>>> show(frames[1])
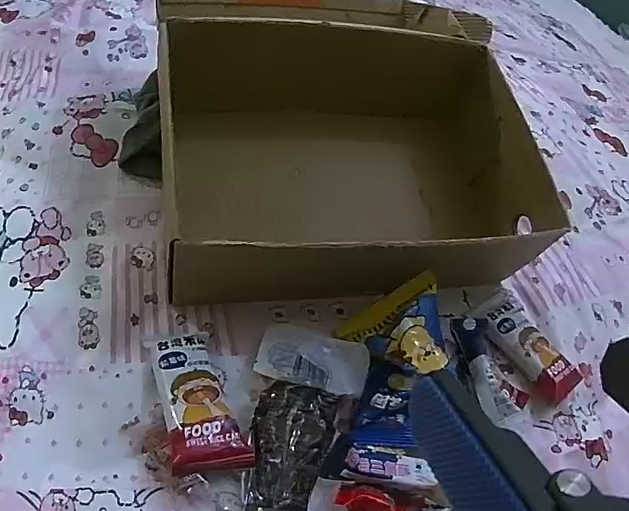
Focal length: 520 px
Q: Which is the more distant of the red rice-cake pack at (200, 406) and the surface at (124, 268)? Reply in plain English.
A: The farther one is the surface at (124, 268).
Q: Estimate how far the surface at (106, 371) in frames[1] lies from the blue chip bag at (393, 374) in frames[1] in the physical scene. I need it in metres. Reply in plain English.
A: ~0.177 metres
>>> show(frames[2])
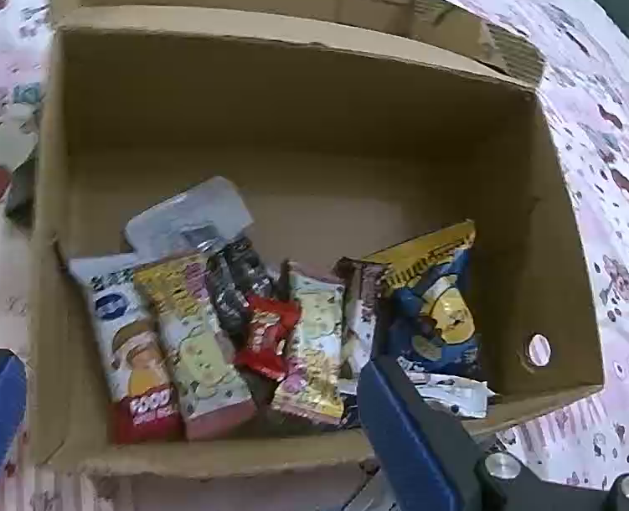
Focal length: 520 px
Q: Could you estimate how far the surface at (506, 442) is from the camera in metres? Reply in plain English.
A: 0.319 metres, roughly.
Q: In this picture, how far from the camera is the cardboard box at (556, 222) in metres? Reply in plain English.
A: It's 0.290 metres away.
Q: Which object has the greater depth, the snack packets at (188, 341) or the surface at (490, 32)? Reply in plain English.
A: The surface at (490, 32), by depth.
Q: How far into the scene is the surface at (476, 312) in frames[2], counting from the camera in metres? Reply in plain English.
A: Around 0.347 metres.
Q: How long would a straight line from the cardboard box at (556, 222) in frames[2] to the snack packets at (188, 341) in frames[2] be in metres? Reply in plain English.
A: Just about 0.223 metres.
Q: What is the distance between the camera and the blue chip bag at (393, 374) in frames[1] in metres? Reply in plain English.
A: It's about 0.313 metres away.
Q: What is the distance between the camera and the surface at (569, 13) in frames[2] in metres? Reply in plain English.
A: It's about 0.853 metres away.
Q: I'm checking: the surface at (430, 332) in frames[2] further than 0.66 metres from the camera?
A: nope
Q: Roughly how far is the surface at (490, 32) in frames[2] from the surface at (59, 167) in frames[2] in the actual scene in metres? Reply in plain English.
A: I'd say 0.308 metres.
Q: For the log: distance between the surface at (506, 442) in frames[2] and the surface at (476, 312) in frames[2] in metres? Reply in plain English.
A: roughly 0.092 metres
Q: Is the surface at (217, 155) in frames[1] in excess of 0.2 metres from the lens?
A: yep
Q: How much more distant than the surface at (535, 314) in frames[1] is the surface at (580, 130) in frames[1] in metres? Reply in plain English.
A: by 0.214 metres
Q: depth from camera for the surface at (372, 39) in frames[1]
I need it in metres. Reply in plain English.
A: I'd estimate 0.390 metres.
